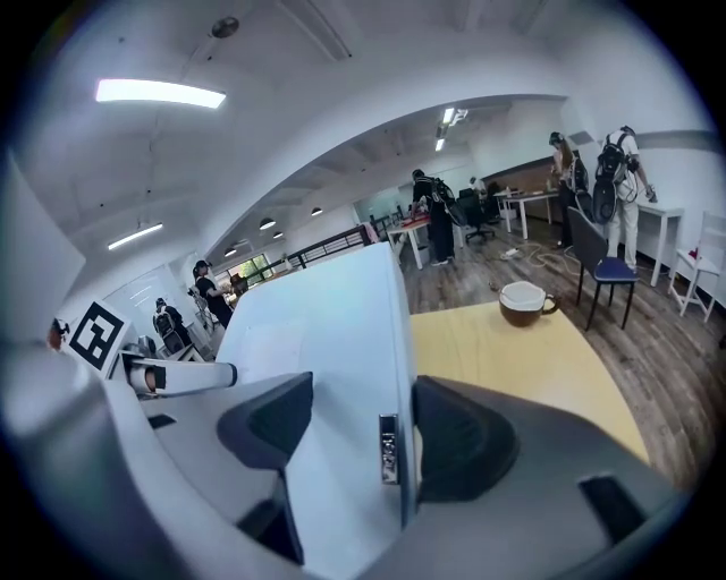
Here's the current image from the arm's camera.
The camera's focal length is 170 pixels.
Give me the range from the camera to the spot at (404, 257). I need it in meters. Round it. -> 3.8 m
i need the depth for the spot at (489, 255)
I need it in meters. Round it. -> 2.4 m
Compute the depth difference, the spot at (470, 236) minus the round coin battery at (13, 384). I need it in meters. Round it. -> Round coin battery not visible
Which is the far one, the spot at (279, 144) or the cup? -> The spot at (279, 144)
